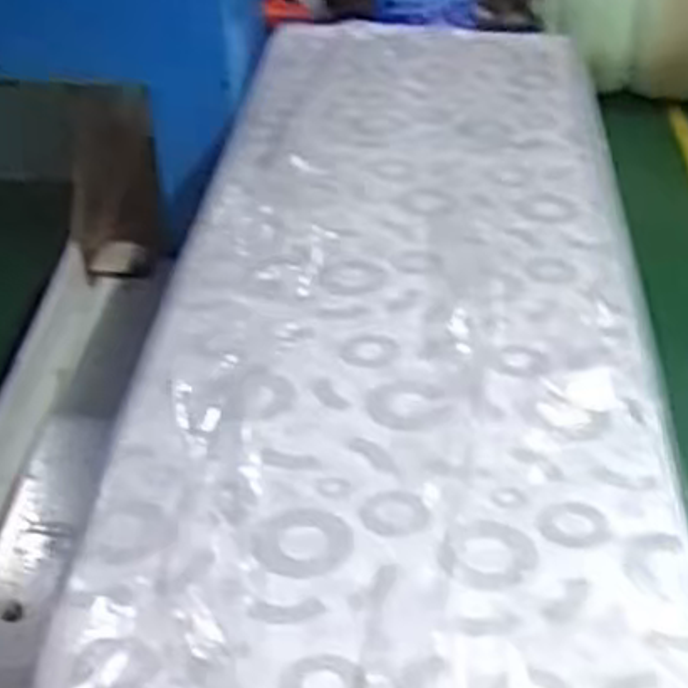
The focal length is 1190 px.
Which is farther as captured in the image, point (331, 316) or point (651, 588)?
point (331, 316)

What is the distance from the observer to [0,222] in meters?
1.262

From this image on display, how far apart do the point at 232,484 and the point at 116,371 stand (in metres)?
0.392

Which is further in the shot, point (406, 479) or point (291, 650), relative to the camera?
point (406, 479)

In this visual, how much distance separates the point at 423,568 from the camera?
0.555 m

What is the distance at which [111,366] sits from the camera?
38.50 inches

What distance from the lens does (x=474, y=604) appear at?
0.531 m

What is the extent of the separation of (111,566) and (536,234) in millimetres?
442

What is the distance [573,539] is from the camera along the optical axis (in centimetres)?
57.0

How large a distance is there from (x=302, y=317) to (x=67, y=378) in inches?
11.58

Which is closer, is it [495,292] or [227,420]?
[227,420]

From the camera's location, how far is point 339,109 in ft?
3.477

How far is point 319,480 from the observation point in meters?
0.607

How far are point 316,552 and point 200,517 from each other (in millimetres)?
61

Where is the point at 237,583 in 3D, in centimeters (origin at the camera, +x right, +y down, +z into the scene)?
(-4.9, 11.1, 54.2)

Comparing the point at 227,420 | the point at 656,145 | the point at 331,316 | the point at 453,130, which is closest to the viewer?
the point at 227,420

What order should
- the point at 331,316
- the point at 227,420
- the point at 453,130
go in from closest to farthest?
1. the point at 227,420
2. the point at 331,316
3. the point at 453,130

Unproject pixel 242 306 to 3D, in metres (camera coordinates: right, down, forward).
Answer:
(-0.063, -0.022, 0.756)

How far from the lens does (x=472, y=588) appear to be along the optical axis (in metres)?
0.542

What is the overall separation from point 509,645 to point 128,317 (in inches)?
24.80

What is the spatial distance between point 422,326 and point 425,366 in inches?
1.74

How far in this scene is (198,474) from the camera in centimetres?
61.0

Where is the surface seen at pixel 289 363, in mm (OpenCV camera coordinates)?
(-32, 12, 703)
